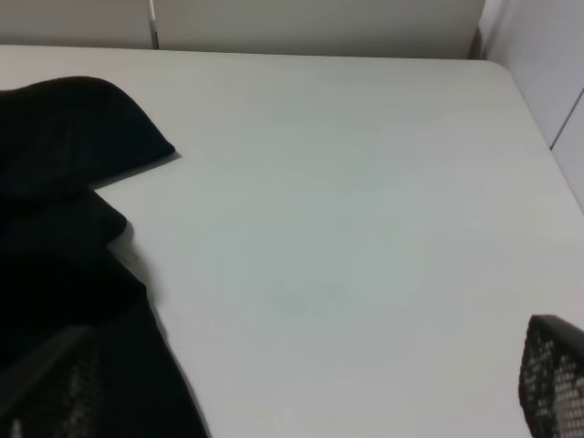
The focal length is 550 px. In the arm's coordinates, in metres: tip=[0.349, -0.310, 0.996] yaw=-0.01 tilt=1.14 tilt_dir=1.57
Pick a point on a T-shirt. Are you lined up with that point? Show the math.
T-shirt: at (54, 229)
Going straight down, the gripper lands: below the picture
Offset right in the picture ≈ -0.189 m
Offset up in the picture ≈ 0.248 m
Picture right, in the arm's axes = (cos(yaw), sin(yaw)) = (cos(-0.01), sin(-0.01)) = (1.000, -0.010)
Picture up, in the arm's axes = (-sin(yaw), cos(yaw)) = (0.010, 1.000)
Move = offset right × picture right + offset up × picture up = -0.189 × (1.000, -0.010) + 0.248 × (0.010, 1.000) = (-0.187, 0.250) m
Goal = tip + move = (0.349, -0.310) + (-0.187, 0.250) = (0.162, -0.060) m
Distance to move = √((-0.187)² + 0.250²) = 0.312 m
Lined up (within 0.02 m)? 0.312 ≥ 0.02, so no
